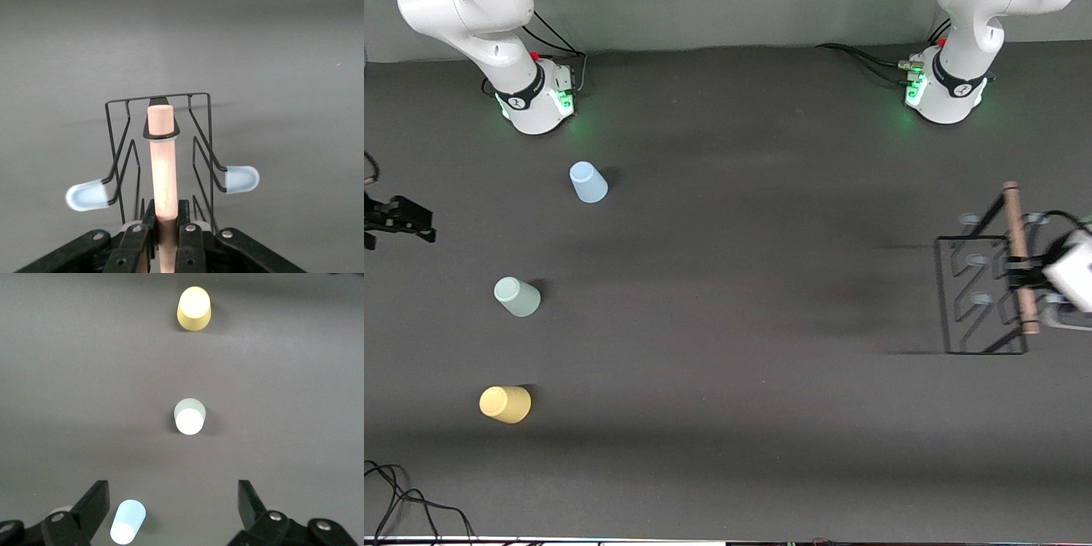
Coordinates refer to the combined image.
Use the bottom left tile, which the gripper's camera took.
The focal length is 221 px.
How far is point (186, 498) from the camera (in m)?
0.582
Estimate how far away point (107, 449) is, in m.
0.561
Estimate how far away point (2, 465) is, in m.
0.577
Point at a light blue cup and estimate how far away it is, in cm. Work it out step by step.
Pixel: (129, 522)
Endpoints: (115, 516), (139, 528)
Apparent size = sqrt((139 - 115)^2 + (528 - 516)^2) = 27 px
Actual size ≈ 6.7 cm
Depth = focal length * actual size / apparent size = 221 * 6.7 / 27 = 54.8 cm
